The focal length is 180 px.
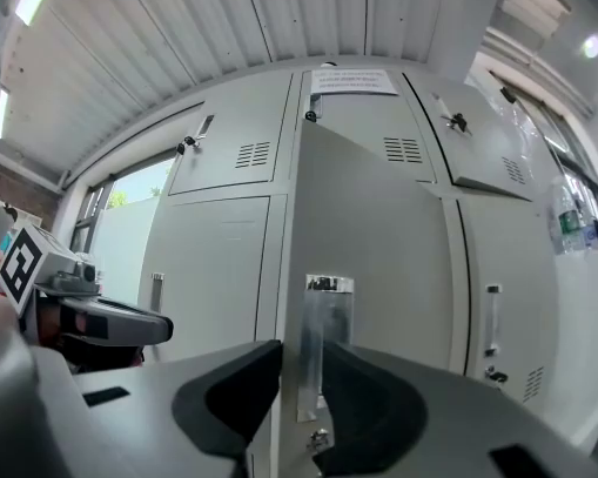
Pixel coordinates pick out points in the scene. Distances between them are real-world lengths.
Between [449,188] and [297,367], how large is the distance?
350 millimetres

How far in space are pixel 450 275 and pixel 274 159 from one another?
356 mm

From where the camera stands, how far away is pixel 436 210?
0.731 feet

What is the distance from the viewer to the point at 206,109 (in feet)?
1.49

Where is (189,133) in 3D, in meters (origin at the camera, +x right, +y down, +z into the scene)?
(-0.308, -0.306, 0.425)

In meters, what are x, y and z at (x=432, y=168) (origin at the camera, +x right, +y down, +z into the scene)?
(0.241, -0.132, 0.268)

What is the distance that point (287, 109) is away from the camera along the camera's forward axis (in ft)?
1.23

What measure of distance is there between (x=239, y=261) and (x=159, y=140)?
7.208 ft

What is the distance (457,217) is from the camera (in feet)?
0.77

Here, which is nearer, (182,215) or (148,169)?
(182,215)

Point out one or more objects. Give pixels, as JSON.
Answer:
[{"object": "handle", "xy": [326, 318]}]

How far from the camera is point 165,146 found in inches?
63.57

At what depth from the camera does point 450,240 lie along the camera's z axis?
0.739 feet

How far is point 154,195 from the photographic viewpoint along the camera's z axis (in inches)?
62.38

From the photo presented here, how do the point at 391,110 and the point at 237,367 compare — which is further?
the point at 391,110

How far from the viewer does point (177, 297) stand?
0.899ft

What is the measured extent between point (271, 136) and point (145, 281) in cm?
40.7

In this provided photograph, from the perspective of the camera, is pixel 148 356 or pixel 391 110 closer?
pixel 148 356
